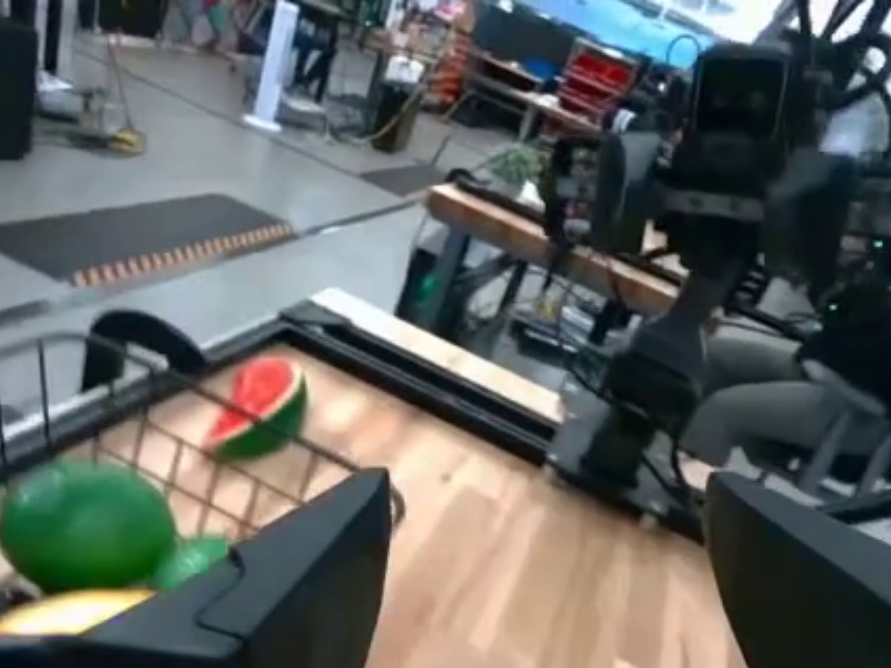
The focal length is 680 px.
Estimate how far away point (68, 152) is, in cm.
345.6
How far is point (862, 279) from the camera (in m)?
0.366
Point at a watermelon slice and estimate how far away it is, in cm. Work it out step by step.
Location: (268, 386)
Opposite edges: (232, 398), (300, 432)
Span in pixels = √((300 - 232)² + (432 - 398)²) = 76 px
True span ≈ 6.4 cm
Depth = focal length · true span / span in pixels = 680 · 6.4 / 76 = 57.3 cm
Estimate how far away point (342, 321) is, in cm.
77.4
